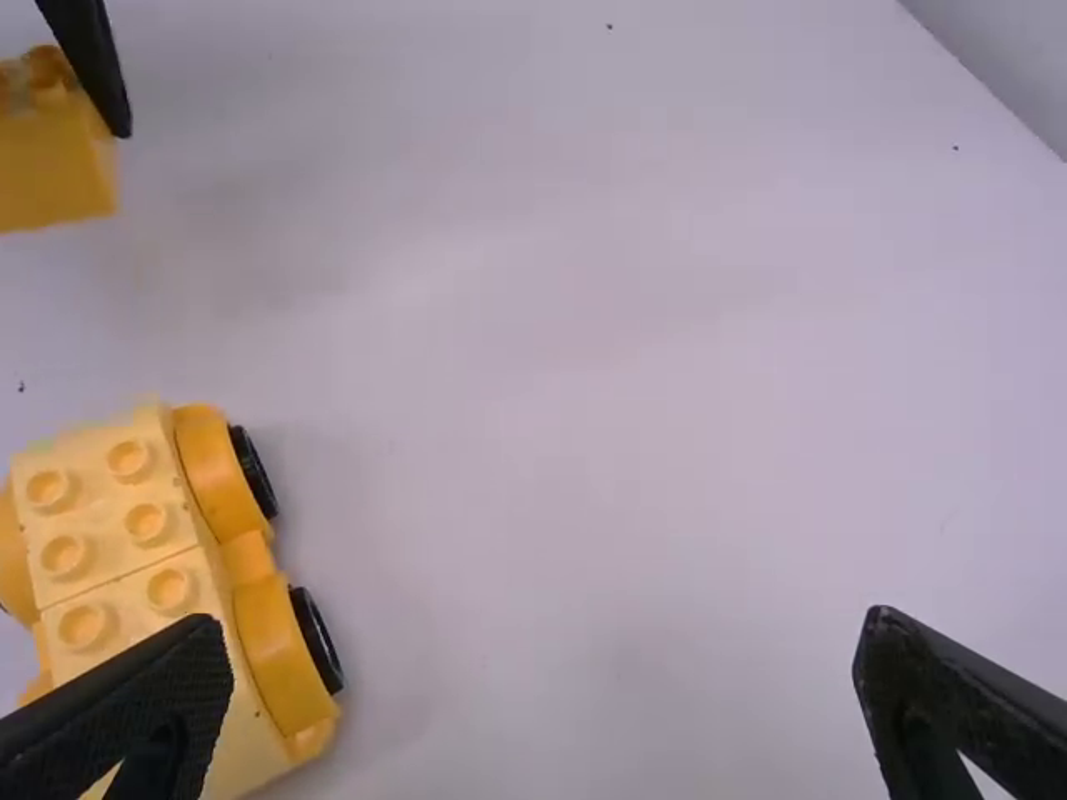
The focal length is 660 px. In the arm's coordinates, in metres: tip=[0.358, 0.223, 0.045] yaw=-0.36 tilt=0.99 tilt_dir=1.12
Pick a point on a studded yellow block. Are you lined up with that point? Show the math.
Studded yellow block: pixel (57, 145)
Going straight down, the gripper lands at: (496, 708)
Offset right in the image ≈ -0.117 m
Offset up in the image ≈ 0.118 m
Image right, in the arm's axes = (cos(yaw), sin(yaw)) = (cos(-0.36), sin(-0.36)) = (0.936, -0.352)
Image up, in the arm's axes = (-sin(yaw), cos(yaw)) = (0.352, 0.936)
Move = offset right × image right + offset up × image up = -0.117 × (0.936, -0.352) + 0.118 × (0.352, 0.936) = (-0.068, 0.152) m
New position = tip + move = (0.358, 0.223) + (-0.068, 0.152) = (0.290, 0.375) m
Distance to move = √((-0.068)² + 0.152²) = 0.167 m
Lined up (within 0.02 m)? 0.167 ≥ 0.02, so no
